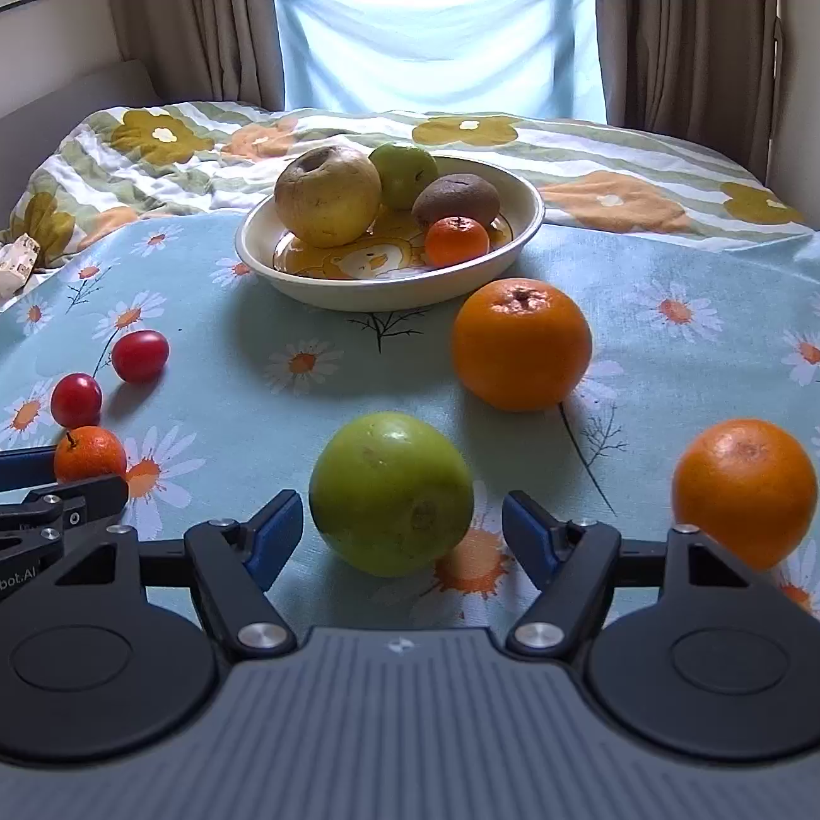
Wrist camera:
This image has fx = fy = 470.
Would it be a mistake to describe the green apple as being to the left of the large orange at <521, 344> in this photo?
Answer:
no
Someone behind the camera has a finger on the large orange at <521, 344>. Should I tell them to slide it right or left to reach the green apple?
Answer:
left
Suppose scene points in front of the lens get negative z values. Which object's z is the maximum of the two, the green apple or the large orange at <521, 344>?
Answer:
the green apple
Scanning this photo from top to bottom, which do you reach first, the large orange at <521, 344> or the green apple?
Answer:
the large orange
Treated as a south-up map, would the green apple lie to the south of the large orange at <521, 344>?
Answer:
no
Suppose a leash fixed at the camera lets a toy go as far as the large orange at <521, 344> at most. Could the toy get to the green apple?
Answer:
yes
